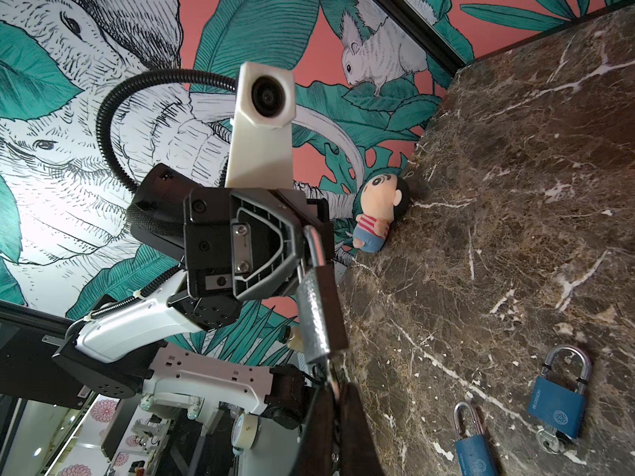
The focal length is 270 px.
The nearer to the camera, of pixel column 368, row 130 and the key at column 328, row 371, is the key at column 328, row 371.
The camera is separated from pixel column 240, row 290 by 17 cm.
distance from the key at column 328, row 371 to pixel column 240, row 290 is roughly 9 cm
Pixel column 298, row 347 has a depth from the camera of 67 cm.
